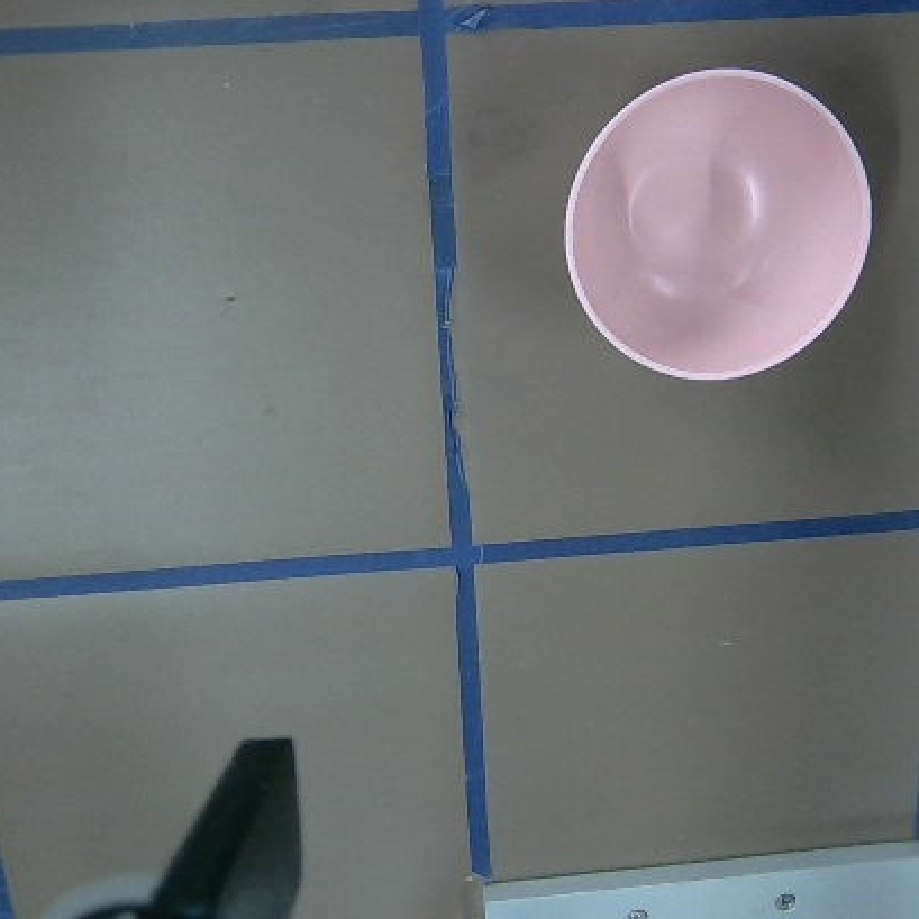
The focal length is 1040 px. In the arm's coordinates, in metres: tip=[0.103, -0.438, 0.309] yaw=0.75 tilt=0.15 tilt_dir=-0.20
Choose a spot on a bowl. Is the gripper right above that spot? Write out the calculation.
Bowl: at (717, 212)
Going straight down, the gripper lands at: (500, 358)
Gap right in the picture ≈ 0.095 m
Gap up in the picture ≈ 0.061 m
Picture right, in the arm's axes = (cos(yaw), sin(yaw)) = (cos(0.75), sin(0.75)) = (0.732, 0.682)
Picture up, in the arm's axes = (-sin(yaw), cos(yaw)) = (-0.682, 0.732)
Move = gap right * picture right + gap up * picture up = 0.095 * (0.732, 0.682) + 0.061 * (-0.682, 0.732) = (0.028, 0.109) m
New position = tip + move = (0.103, -0.438) + (0.028, 0.109) = (0.131, -0.329) m
Length of the move = sqrt(0.028^2 + 0.109^2) = 0.113 m
Lined up (within 0.02 m)? 0.113 >= 0.02, so no
